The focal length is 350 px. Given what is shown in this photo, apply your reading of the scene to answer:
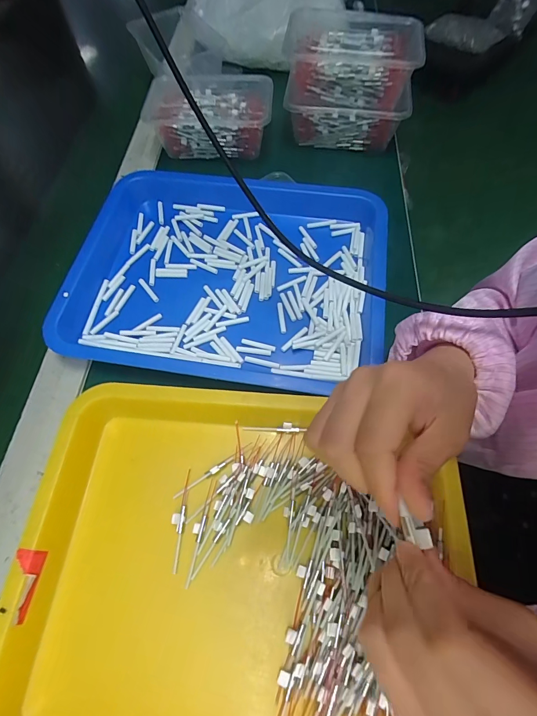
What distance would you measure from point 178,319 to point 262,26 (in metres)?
0.542

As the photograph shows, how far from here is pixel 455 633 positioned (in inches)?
4.84

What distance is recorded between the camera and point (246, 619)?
271mm

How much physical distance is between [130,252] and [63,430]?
0.736 ft

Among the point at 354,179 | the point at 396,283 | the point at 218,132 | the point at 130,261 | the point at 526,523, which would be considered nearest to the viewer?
the point at 526,523

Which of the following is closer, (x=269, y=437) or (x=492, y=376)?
(x=492, y=376)

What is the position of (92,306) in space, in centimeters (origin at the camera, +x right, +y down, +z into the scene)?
(-19.4, -5.6, 38.7)

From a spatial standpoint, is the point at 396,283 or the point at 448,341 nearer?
the point at 448,341

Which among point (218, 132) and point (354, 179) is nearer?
point (218, 132)

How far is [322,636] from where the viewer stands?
25.2 centimetres

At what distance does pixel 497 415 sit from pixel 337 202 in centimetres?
30.5

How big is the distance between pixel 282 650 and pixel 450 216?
61.49 inches

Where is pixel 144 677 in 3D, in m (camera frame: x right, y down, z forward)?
(-0.089, 0.228, 0.252)

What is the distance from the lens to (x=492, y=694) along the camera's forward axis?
4.49 inches

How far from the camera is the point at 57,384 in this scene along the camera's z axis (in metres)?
0.355

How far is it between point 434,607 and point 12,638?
0.277 m

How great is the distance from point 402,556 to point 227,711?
0.652ft

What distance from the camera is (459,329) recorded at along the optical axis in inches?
9.81

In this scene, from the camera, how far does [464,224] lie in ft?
4.690

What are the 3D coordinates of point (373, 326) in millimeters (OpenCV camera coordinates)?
(104, -32, 351)

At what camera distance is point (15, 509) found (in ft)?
0.992

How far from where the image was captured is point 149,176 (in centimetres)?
44.6

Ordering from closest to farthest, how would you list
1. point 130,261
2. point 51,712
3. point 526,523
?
point 51,712
point 526,523
point 130,261
